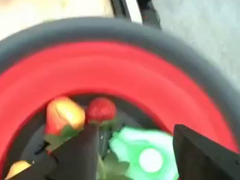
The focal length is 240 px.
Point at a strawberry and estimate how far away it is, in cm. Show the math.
Location: (100, 109)
Endpoints: (87, 110), (116, 110)
Apparent size = 116 - 87 = 29 px
Physical size ≈ 2.4 cm
Distance = focal length × physical size / apparent size = 240 × 2.4 / 29 = 19.9 cm
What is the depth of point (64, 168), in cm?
6.5
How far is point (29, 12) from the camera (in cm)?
36.6
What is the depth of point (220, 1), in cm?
153.3
